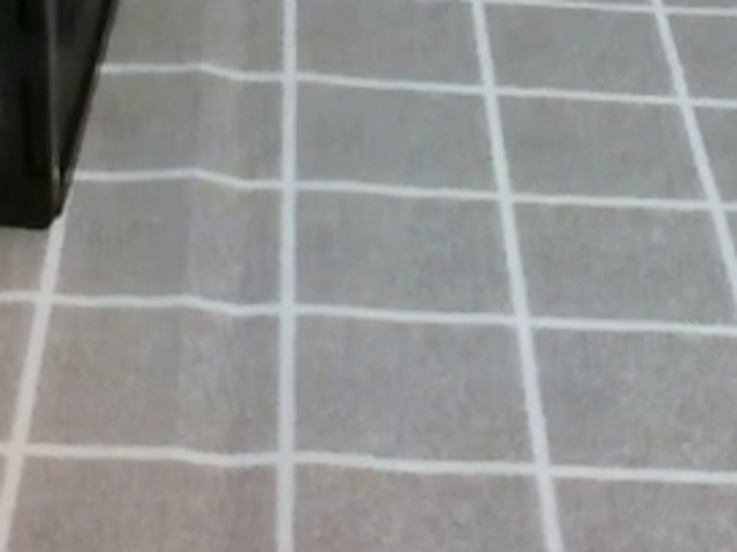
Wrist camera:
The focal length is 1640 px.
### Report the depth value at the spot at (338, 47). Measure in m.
About 0.40 meters.

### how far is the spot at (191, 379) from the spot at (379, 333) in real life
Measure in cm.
Just about 4 centimeters.

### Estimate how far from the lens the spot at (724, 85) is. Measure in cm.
That's 41 centimeters.

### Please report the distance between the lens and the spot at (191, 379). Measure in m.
Somewhere near 0.32 meters.

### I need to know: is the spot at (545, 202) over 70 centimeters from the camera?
No

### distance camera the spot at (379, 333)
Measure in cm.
34 centimeters, roughly.

